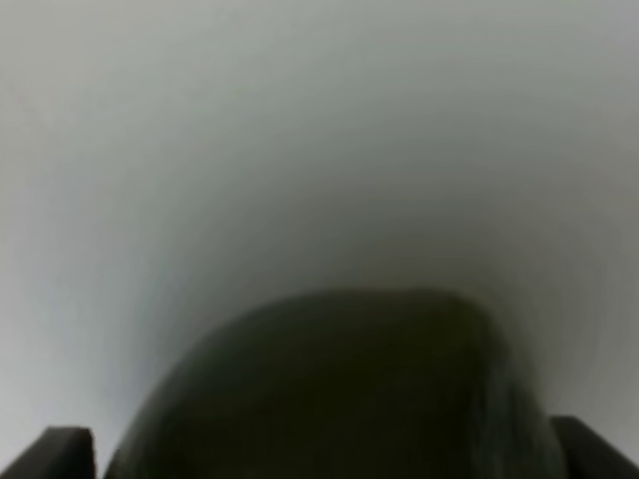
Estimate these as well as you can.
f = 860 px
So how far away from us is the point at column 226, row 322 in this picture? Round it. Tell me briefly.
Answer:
Its depth is about 14cm.
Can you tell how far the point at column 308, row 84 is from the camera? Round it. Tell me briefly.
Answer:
That's 12cm.
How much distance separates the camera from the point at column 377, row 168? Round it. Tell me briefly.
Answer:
13cm from the camera.
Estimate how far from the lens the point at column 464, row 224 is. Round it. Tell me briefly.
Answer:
Around 13cm.
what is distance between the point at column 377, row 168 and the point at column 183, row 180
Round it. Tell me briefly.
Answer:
My estimate is 3cm.
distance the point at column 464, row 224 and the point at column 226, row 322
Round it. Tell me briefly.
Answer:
Estimated: 4cm.
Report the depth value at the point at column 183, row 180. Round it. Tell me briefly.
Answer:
Somewhere near 13cm.
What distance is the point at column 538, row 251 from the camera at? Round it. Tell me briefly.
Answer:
13cm, roughly.
